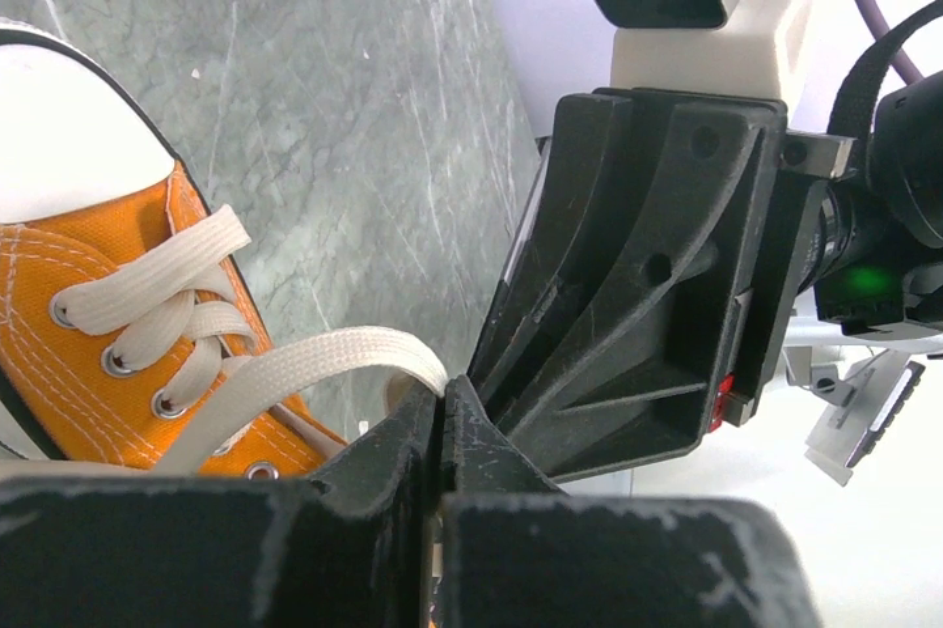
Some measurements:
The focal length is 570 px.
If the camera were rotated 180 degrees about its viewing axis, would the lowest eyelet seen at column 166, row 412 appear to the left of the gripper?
no

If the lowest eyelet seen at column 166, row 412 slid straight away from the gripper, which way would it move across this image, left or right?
left

